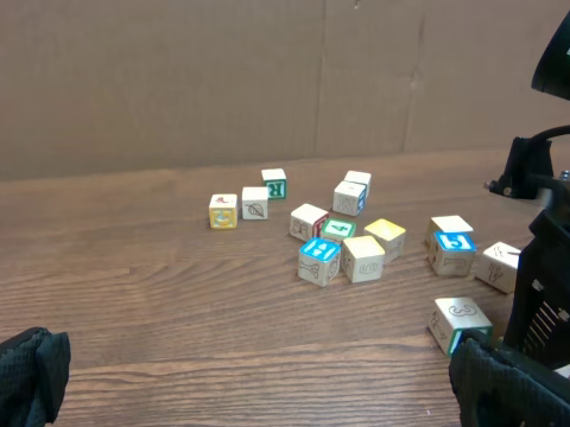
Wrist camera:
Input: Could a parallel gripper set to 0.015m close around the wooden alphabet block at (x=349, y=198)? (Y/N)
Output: N
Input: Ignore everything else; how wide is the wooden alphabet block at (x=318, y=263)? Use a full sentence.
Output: The real width of the wooden alphabet block at (x=318, y=263) is roughly 0.041m.
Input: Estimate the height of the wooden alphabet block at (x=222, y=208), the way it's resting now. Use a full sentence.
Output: In this pose, the height of the wooden alphabet block at (x=222, y=208) is 0.031m.
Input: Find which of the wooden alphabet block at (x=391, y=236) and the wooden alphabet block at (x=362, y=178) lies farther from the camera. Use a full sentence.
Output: Checking the wooden alphabet block at (x=391, y=236) against the wooden alphabet block at (x=362, y=178), the farther from the camera turns out to be the wooden alphabet block at (x=362, y=178).
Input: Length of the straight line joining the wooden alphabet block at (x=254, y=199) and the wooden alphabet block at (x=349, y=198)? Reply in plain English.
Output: Straight-line distance, the wooden alphabet block at (x=254, y=199) to the wooden alphabet block at (x=349, y=198): 0.113m.
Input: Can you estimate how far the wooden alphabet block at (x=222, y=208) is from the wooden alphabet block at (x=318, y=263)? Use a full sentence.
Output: The estimated distance from the wooden alphabet block at (x=222, y=208) to the wooden alphabet block at (x=318, y=263) is 0.141m.
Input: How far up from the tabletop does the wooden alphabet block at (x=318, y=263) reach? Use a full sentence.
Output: The wooden alphabet block at (x=318, y=263) rises 0.032m from the tabletop.
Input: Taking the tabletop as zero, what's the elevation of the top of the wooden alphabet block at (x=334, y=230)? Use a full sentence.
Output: The top of the wooden alphabet block at (x=334, y=230) is 0.031m above the tabletop.
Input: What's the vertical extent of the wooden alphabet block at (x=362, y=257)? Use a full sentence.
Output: As it sits, the wooden alphabet block at (x=362, y=257) is 0.031m tall.
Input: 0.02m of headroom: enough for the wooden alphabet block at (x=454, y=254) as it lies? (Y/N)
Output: N
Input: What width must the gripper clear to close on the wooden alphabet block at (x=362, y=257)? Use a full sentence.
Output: The true width of the wooden alphabet block at (x=362, y=257) is 0.039m.
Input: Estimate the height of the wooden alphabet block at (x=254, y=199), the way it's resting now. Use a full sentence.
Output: The wooden alphabet block at (x=254, y=199) rises 0.031m from the tabletop.
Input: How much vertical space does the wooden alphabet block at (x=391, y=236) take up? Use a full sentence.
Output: As it sits, the wooden alphabet block at (x=391, y=236) is 0.031m tall.
